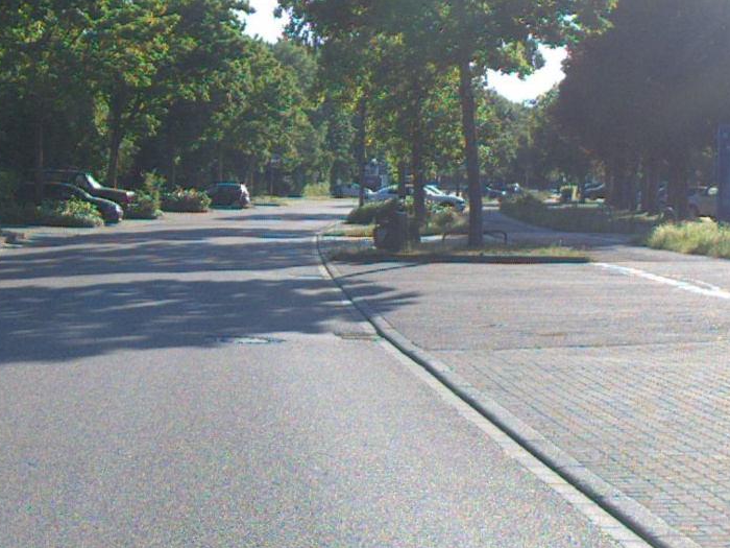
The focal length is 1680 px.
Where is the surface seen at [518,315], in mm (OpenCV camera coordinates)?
(1809, 459, 20178)

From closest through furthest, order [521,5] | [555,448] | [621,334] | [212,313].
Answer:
[555,448], [621,334], [212,313], [521,5]

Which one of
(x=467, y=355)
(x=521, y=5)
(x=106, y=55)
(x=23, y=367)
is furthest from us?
(x=106, y=55)

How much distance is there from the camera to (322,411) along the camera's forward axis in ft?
39.3

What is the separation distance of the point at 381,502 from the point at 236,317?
12.1 metres

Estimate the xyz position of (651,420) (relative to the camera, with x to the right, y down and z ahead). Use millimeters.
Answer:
(1917, 929, 11597)

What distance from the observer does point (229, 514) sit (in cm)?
802

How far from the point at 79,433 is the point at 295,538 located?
3.20 meters

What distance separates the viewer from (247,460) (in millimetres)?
9657

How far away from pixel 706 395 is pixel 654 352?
340 cm

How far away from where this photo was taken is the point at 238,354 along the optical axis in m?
15.9

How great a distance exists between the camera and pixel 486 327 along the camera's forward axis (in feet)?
62.7

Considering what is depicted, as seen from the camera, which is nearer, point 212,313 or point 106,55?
point 212,313

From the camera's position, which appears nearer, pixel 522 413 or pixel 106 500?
pixel 106 500

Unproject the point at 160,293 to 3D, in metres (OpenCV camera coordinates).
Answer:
(-3.01, 0.28, 24.65)

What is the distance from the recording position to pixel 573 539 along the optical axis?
304 inches

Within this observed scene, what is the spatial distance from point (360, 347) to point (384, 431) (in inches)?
241

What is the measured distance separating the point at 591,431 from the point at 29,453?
3729 millimetres

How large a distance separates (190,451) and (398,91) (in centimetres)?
4118

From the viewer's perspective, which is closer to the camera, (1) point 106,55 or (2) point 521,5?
(2) point 521,5

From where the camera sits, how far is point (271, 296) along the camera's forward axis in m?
24.6

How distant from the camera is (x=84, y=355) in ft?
49.9

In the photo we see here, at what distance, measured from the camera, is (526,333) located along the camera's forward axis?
18.2 m
